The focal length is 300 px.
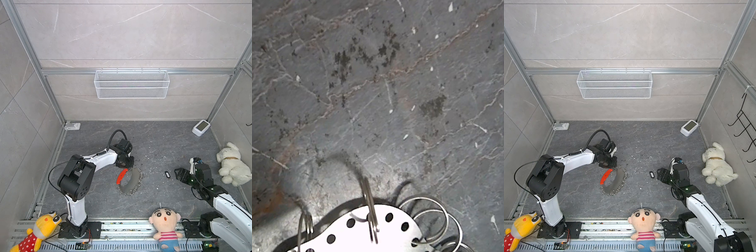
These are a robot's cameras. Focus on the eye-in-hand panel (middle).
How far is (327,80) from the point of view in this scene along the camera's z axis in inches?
4.34

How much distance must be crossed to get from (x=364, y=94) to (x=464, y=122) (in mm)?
53

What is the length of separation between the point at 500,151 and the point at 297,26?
0.379 ft

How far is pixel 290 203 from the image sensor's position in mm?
113

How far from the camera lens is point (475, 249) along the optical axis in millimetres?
169

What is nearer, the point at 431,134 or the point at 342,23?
the point at 342,23

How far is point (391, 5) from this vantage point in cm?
11.7

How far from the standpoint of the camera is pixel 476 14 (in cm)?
13.9

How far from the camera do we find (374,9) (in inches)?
4.50

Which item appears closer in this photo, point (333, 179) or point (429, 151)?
point (333, 179)

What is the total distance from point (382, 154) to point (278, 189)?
4.5 centimetres

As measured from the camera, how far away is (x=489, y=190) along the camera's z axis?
0.165m

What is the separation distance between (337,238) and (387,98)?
0.186 ft

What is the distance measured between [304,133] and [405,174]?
50mm

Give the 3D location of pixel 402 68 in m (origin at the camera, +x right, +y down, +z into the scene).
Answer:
(0.009, -0.022, 0.126)

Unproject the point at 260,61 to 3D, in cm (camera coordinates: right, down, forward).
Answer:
(-4.1, -2.1, 9.7)

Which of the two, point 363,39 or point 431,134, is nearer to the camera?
point 363,39

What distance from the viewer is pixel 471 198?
0.525 ft

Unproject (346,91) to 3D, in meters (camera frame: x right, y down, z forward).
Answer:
(-0.013, -0.013, 0.115)

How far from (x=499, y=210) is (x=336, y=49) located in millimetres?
118

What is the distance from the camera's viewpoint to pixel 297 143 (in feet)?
0.359
